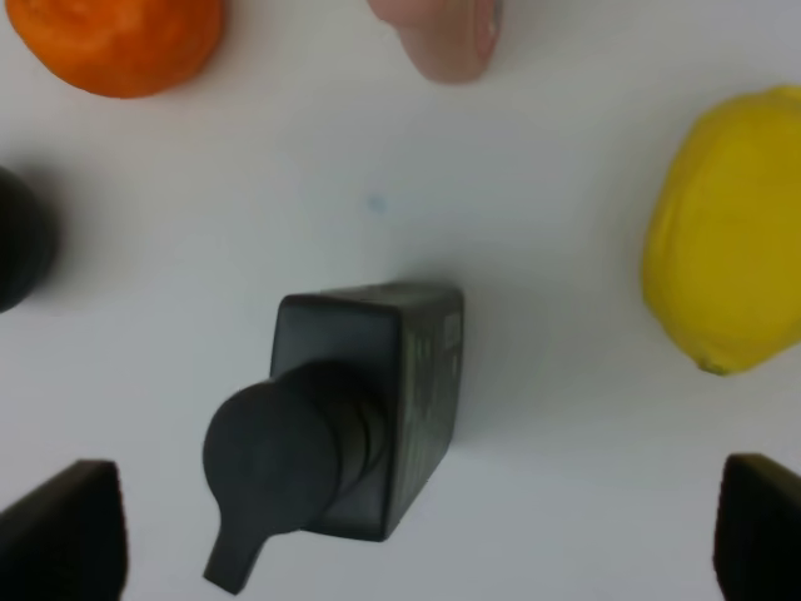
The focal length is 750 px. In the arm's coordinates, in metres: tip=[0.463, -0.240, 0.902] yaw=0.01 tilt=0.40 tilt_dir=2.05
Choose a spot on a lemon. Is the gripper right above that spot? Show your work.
Lemon: pixel (731, 244)
Where the gripper would land: (495, 366)
Offset right in the picture ≈ 0.071 m
Offset up in the picture ≈ 0.043 m
Picture right, in the arm's axes = (cos(yaw), sin(yaw)) = (cos(0.01), sin(0.01)) = (1.000, 0.010)
Picture up, in the arm's axes = (-sin(yaw), cos(yaw)) = (-0.010, 1.000)
Move = offset right × picture right + offset up × picture up = 0.071 × (1.000, 0.010) + 0.043 × (-0.010, 1.000) = (0.071, 0.044) m
New position = tip + move = (0.463, -0.240) + (0.071, 0.044) = (0.534, -0.196) m
Length of the move = √(0.071² + 0.044²) = 0.084 m
Lined up (within 0.02 m)? 0.084 ≥ 0.02, so no
